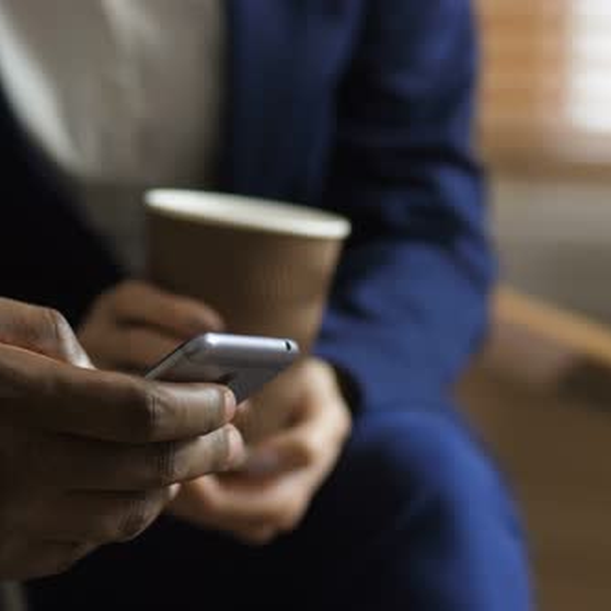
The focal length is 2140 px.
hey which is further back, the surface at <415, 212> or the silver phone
The surface at <415, 212>
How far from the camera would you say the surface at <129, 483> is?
~0.743 metres
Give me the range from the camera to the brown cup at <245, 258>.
~0.913 metres
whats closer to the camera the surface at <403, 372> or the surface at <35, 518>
The surface at <35, 518>
